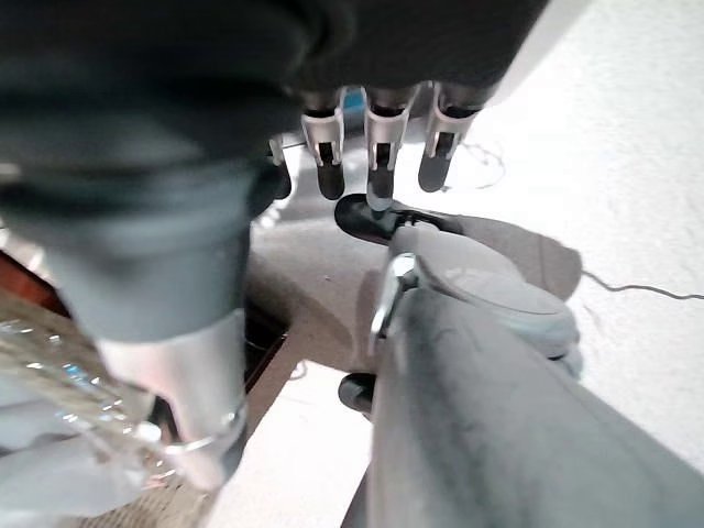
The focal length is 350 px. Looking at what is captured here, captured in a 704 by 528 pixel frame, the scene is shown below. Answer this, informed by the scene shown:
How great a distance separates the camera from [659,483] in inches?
2.73

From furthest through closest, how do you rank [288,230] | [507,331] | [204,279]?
[288,230]
[507,331]
[204,279]

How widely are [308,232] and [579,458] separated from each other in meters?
0.521

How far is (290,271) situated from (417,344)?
493 mm

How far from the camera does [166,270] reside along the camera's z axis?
67 mm

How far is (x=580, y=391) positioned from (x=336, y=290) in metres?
0.506

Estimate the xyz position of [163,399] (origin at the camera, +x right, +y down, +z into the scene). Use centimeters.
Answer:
(-4.5, 3.1, 9.2)

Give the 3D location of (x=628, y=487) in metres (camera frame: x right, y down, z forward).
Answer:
(0.058, 0.041, 0.068)

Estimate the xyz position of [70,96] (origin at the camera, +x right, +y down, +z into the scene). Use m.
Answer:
(-0.032, -0.023, 0.043)

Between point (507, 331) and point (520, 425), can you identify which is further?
point (507, 331)

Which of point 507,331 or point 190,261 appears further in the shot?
point 507,331

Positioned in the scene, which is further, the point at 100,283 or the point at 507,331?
the point at 507,331

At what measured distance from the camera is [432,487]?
81 millimetres

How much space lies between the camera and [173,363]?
3.28 inches

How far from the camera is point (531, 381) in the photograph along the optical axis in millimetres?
100

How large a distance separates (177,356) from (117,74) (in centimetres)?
6.0

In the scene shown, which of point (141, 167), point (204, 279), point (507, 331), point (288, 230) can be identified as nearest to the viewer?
point (141, 167)

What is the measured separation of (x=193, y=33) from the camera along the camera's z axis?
0.136ft

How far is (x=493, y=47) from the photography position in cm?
6.6

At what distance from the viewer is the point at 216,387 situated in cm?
9.7

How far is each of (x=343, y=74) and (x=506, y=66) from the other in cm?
3.6

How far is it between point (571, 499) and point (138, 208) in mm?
94

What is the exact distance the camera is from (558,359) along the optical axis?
177 mm
